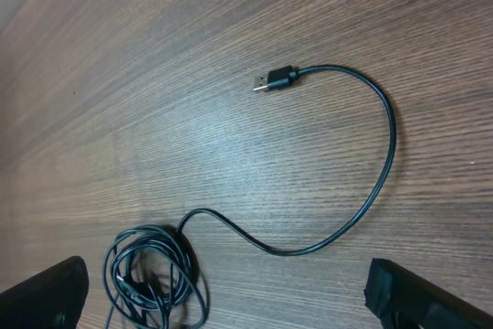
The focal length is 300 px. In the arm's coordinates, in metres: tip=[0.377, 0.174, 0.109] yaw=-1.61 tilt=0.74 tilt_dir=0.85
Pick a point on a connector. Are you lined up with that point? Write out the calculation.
Connector: pixel (280, 79)
Going straight down, the gripper lands at: (339, 219)
Offset right in the picture ≈ -0.038 m
Offset up in the picture ≈ 0.095 m
Picture right, in the arm's axes = (cos(yaw), sin(yaw)) = (cos(-1.61), sin(-1.61)) = (-0.039, -0.999)
Picture up, in the arm's axes = (-sin(yaw), cos(yaw)) = (0.999, -0.039)
Move = offset right · picture right + offset up · picture up = -0.038 · (-0.039, -0.999) + 0.095 · (0.999, -0.039) = (0.096, 0.034) m
Target = tip + move = (0.377, 0.174) + (0.096, 0.034) = (0.473, 0.208) m
Distance to move = √(0.096² + 0.034²) = 0.102 m
Lined up (within 0.02 m)? 0.102 ≥ 0.02, so no
